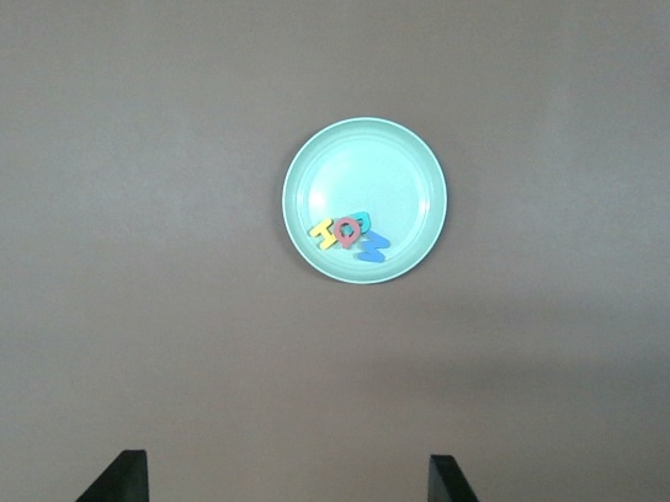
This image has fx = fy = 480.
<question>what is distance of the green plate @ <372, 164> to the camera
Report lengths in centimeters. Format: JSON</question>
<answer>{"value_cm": 59}</answer>
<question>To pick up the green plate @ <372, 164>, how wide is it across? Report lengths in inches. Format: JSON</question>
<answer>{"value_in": 8}</answer>
